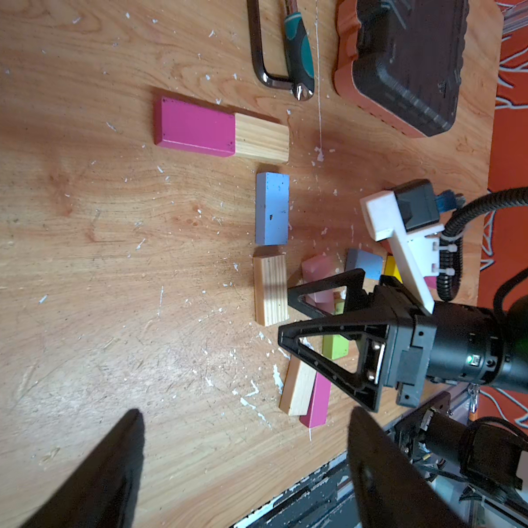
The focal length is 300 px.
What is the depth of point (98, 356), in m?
0.198
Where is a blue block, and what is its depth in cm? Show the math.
Pixel: (271, 208)
Opposite edges: (255, 209), (289, 209)
Size in pixels = 289 - 255 = 34 px
True size ≈ 3.1 cm
Distance from the camera = focal length × true size / size in pixels = 300 × 3.1 / 34 = 27.4 cm
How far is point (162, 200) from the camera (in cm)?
21.7
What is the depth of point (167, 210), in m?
0.220
